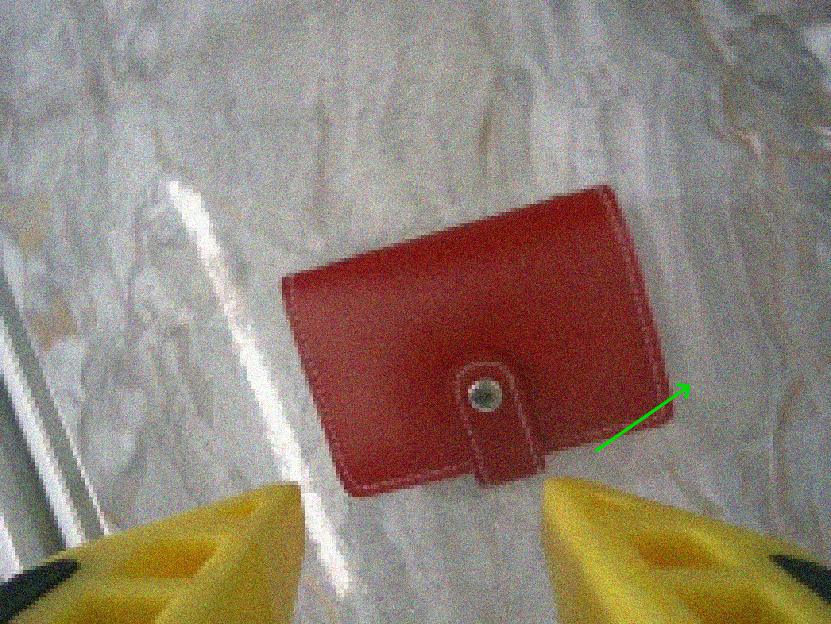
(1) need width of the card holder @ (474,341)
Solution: 10.4 cm.
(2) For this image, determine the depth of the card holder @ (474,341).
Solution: 15.1 cm.
